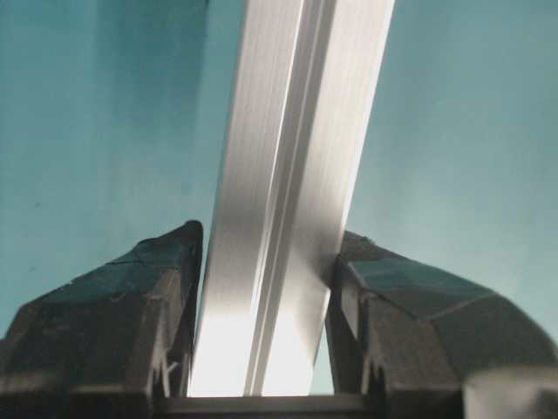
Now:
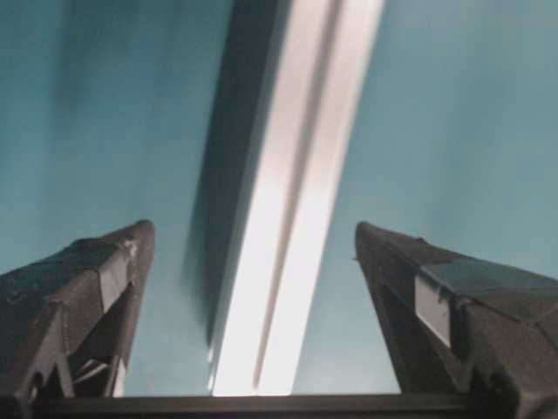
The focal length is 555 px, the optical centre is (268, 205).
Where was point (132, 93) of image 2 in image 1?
[124, 14]
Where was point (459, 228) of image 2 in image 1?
[435, 129]
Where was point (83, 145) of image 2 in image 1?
[84, 65]
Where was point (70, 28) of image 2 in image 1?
out of view
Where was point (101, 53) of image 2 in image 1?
out of view
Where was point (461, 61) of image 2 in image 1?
out of view
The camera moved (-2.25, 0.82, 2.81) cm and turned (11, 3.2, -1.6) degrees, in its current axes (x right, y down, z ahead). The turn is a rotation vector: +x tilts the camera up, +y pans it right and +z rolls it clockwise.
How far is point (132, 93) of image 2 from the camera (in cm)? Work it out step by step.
Same point in image 1: (124, 14)
Lens distortion: small
Corrected for the turn = (124, 14) rotated by (-11, -3.2, 1.6) degrees = (102, 121)
Shift in x = 102 - 132 = -30 px
Pixels from centre = 102 - 268 = -166 px
Depth = (focal length · move right - pixels from centre · move ahead) / shift = (555 · (-2.25) - (-166) · 2.81) / (-30) = (-1248.75 - (-466.46)) / (-30) = -782.29 / (-30) = 26.1 cm
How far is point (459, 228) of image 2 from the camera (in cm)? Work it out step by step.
Same point in image 1: (435, 129)
Lens distortion: small
Corrected for the turn = (435, 129) rotated by (-11, -3.2, 1.6) degrees = (401, 241)
Shift in x = 401 - 459 = -58 px
Pixels from centre = 401 - 268 = 133 px
Depth = (focal length · move right - pixels from centre · move ahead) / shift = (555 · (-2.25) - 133 · 2.81) / (-58) = (-1248.75 - 373.73) / (-58) = -1622.48 / (-58) = 28.0 cm
